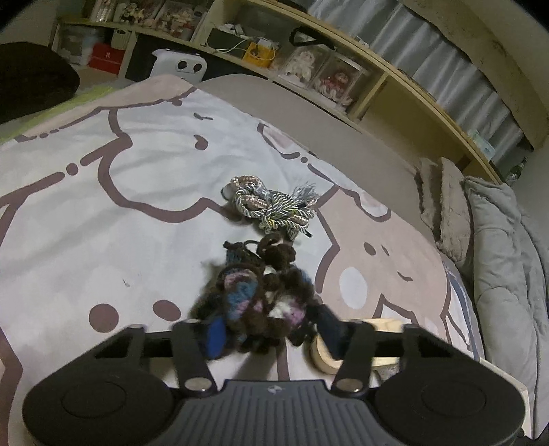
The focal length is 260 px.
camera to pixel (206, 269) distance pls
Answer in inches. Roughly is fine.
8 in

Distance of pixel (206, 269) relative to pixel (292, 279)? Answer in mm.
83 mm

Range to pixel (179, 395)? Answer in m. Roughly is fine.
0.06 m

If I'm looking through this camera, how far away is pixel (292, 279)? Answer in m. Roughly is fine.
0.15 m

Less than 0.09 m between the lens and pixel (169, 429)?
yes

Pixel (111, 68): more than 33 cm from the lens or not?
yes

